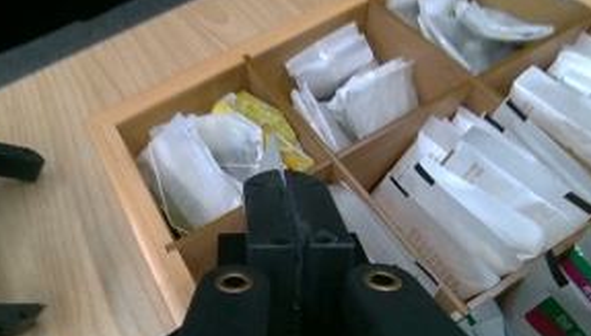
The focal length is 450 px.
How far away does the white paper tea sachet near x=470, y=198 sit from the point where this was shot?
6.5 inches
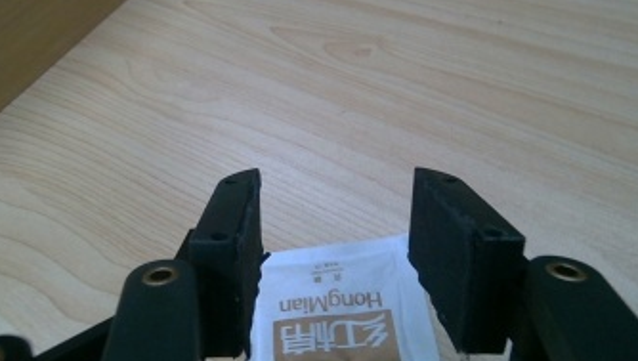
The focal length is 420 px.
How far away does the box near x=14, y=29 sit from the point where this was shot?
9.2 inches
